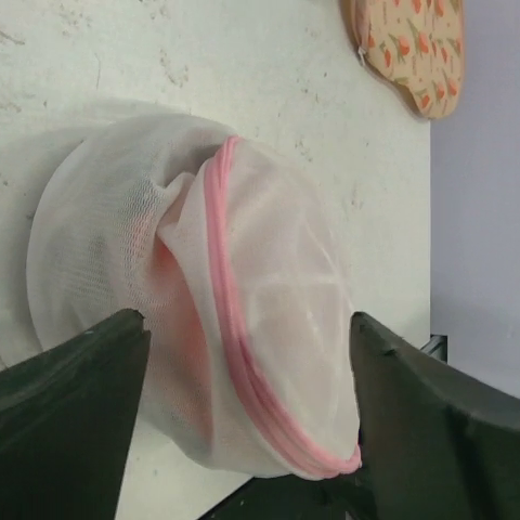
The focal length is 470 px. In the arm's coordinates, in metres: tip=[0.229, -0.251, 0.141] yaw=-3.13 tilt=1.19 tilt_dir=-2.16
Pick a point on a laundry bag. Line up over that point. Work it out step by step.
Laundry bag: at (181, 233)
Where the gripper would land: (224, 317)
Offset right in the picture ≈ -0.004 m
Offset up in the picture ≈ 0.027 m
Picture right, in the arm's axes = (cos(yaw), sin(yaw)) = (cos(-3.13), sin(-3.13)) = (-1.000, -0.012)
Picture up, in the arm's axes = (-sin(yaw), cos(yaw)) = (0.012, -1.000)
Move = offset right × picture right + offset up × picture up = -0.004 × (-1.000, -0.012) + 0.027 × (0.012, -1.000) = (0.004, -0.027) m
Target = tip + move = (0.229, -0.251) + (0.004, -0.027) = (0.233, -0.278) m
Length of the move = √(0.004² + (-0.027)²) = 0.027 m
Lined up to begin with (within 0.02 m)? 0.027 ≥ 0.02, so no
